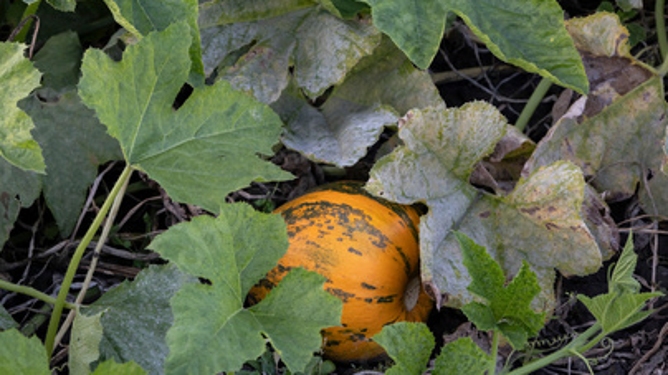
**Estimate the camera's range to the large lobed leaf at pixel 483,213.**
55.0 inches

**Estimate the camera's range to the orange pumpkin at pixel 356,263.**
53.2 inches

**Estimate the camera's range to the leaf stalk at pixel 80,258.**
46.8 inches

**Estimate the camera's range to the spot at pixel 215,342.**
42.3 inches

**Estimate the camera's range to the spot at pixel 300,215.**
54.6 inches

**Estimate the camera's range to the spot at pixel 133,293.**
49.3 inches

